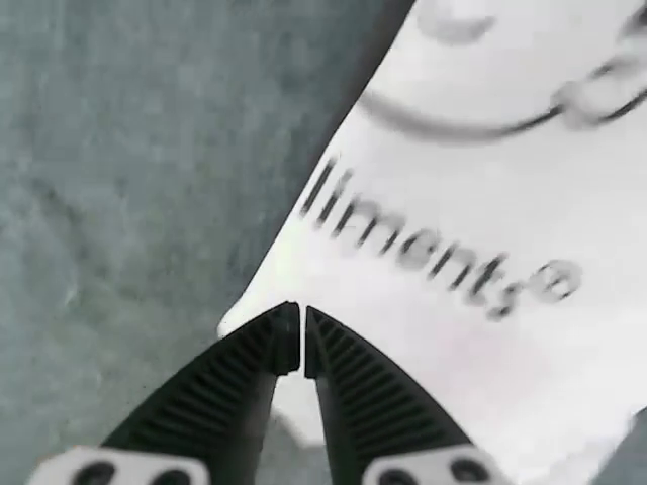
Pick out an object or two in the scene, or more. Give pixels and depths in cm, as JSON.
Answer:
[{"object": "white printed shirt", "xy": [455, 252], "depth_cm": 15.2}]

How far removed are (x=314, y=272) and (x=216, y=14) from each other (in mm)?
98

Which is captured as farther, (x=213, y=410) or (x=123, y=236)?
(x=123, y=236)

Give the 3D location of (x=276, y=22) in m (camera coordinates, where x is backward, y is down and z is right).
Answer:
(-0.164, -0.079, -0.021)

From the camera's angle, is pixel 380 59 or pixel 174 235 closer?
pixel 380 59

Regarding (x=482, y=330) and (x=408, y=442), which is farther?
(x=482, y=330)

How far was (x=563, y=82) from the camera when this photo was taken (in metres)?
0.132

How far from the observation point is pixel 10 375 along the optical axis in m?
0.228

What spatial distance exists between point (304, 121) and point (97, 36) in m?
0.081

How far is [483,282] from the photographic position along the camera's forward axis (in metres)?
0.155

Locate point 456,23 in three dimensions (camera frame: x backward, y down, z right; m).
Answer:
(-0.128, -0.062, 0.034)

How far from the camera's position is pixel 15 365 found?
0.226 m

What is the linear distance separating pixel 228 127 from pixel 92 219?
0.073 metres

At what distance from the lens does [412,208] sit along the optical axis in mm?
147

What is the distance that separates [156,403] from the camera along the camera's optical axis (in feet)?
0.291

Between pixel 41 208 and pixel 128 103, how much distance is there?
0.204 feet

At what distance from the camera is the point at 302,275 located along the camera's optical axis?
156mm

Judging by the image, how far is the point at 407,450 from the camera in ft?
0.268
